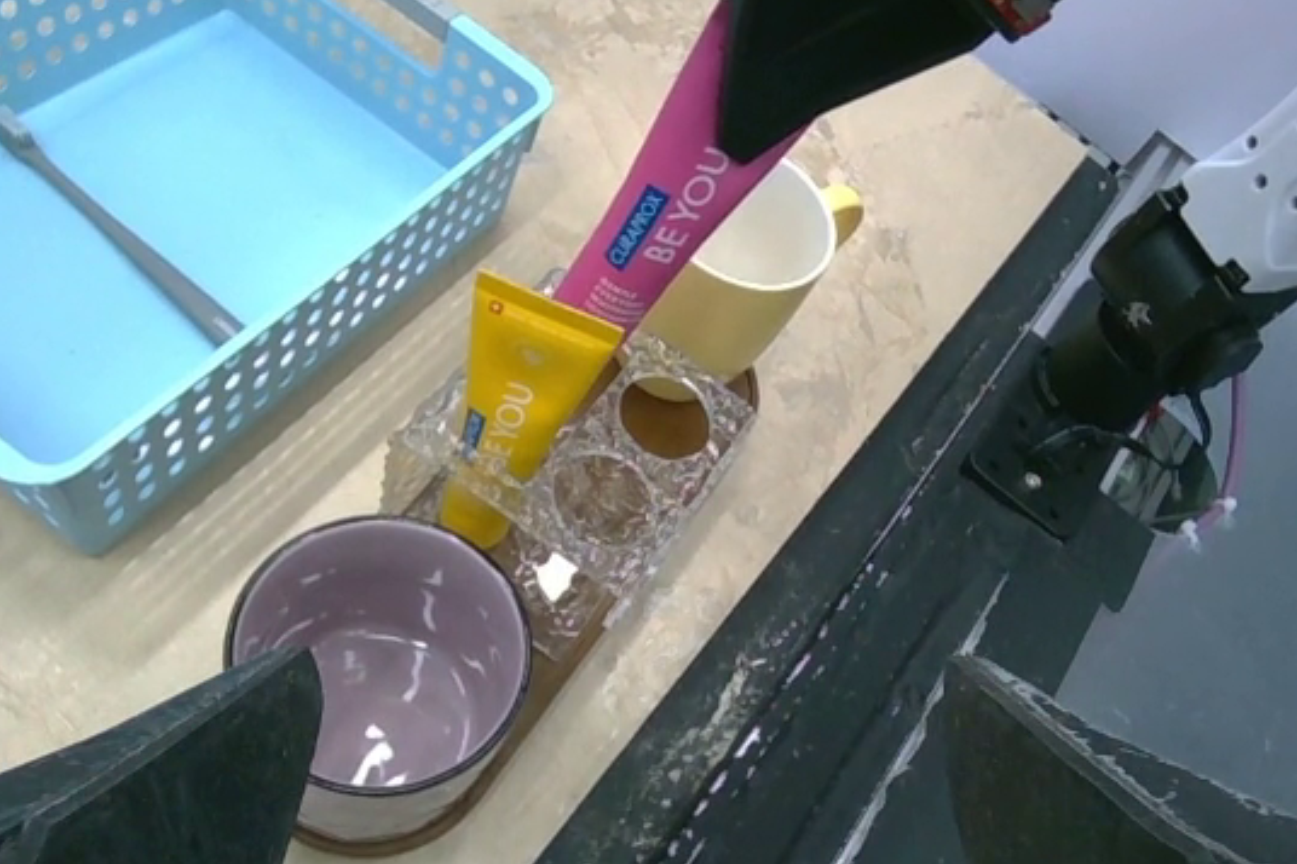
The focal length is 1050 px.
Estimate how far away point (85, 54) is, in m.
0.497
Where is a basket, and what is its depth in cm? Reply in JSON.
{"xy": [298, 151], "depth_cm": 52.9}
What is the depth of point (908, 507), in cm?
54.9
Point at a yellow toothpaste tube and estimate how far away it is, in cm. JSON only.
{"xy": [540, 349], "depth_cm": 32.2}
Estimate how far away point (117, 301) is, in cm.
45.9
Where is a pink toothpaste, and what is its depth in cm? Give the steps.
Location: (683, 192)
Edges: (640, 150), (737, 204)
Apparent size = sqrt((737 - 640)^2 + (204 - 150)^2) = 111 px
Real size: about 3.2 cm
Depth = focal length * real size / apparent size = 1050 * 3.2 / 111 = 30.3 cm
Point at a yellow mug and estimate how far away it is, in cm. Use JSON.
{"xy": [727, 308], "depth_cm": 41.8}
